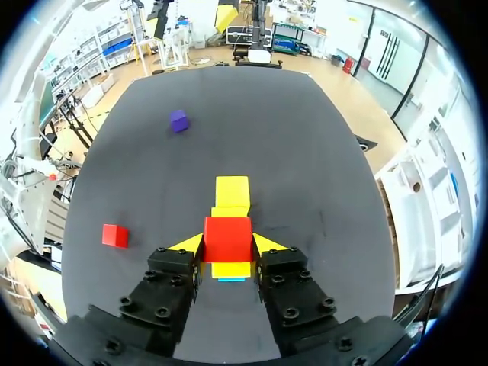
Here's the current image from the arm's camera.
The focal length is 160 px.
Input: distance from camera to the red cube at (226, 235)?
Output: I'd say 10.2 centimetres.
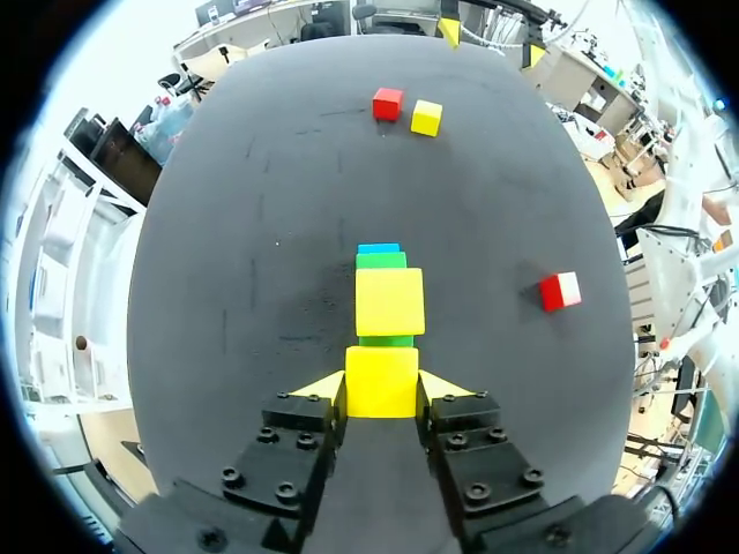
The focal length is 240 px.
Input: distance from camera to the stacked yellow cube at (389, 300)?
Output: I'd say 10.8 centimetres.
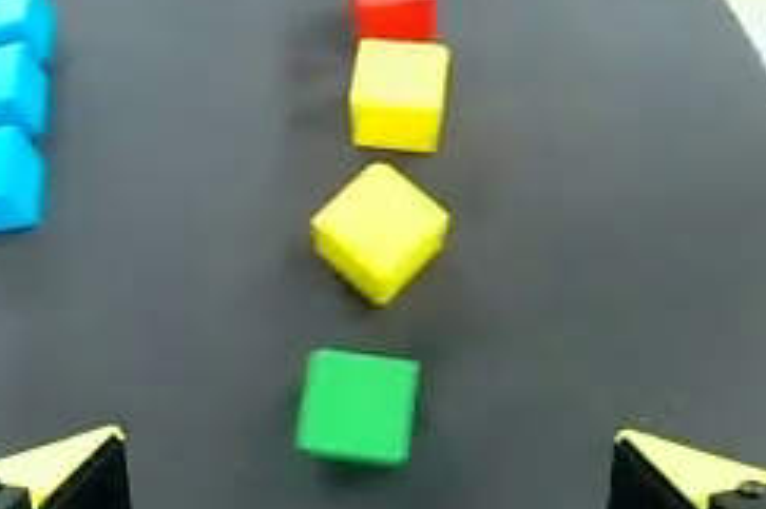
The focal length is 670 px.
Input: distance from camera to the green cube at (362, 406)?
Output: I'd say 18.6 centimetres.
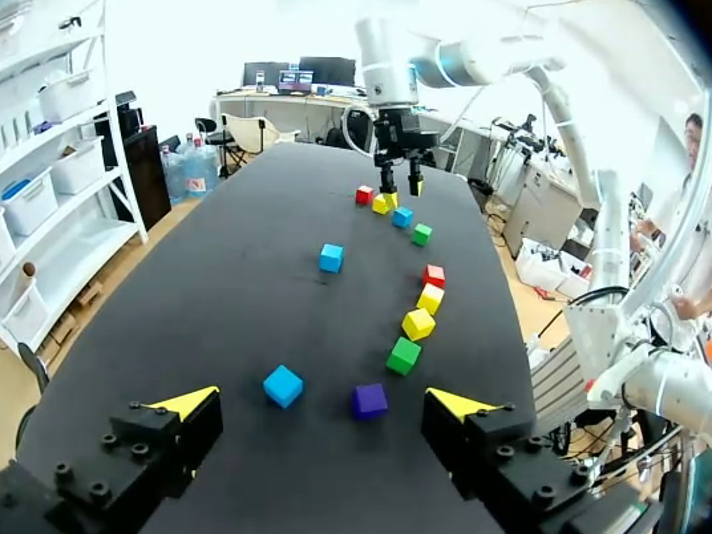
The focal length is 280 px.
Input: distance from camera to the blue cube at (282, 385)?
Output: I'd say 27.9 centimetres.
